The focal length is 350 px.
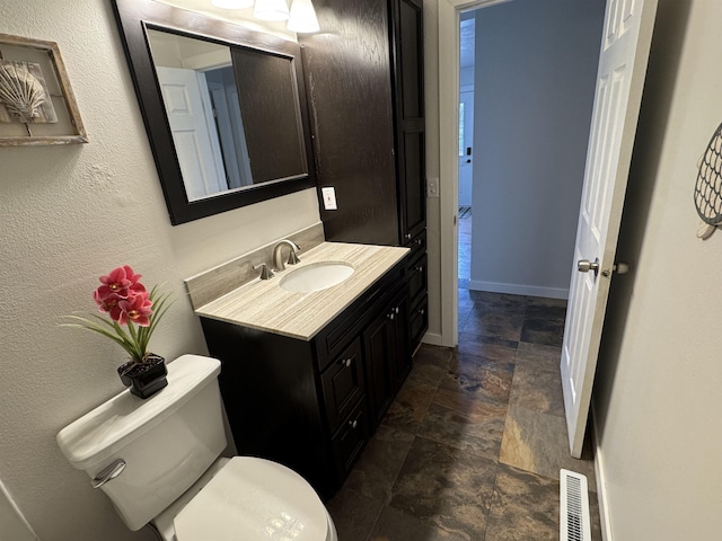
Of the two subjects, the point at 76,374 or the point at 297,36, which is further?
the point at 297,36

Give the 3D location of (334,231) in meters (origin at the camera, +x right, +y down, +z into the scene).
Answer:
(-0.15, -0.22, 2.01)

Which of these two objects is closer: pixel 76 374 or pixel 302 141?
pixel 76 374

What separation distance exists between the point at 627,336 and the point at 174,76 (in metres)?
1.80

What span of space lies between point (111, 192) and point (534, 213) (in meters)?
2.76

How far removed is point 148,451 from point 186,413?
0.14 meters

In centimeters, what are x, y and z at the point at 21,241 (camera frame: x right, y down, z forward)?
(-86, -7, 90)

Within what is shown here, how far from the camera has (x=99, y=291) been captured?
0.93 m

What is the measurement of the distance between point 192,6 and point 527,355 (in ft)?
8.04

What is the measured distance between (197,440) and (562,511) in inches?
52.8

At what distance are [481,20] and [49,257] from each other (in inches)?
115

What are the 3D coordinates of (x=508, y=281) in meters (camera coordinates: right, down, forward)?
(1.29, 0.09, 3.11)

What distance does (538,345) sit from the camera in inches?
93.0

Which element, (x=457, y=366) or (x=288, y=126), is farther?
(x=457, y=366)

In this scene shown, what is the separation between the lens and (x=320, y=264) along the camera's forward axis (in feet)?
5.72

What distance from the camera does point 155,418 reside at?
0.98 m

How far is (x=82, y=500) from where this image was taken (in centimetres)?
106

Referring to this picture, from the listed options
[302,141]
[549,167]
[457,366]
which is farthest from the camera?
[549,167]

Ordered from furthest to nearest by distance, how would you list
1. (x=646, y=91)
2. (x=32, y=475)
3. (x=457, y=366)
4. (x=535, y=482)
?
(x=457, y=366)
(x=535, y=482)
(x=646, y=91)
(x=32, y=475)

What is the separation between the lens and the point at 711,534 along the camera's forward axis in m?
0.58

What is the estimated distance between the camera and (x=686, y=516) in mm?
677

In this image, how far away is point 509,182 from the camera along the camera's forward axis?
282 centimetres

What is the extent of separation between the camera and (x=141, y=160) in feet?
3.78
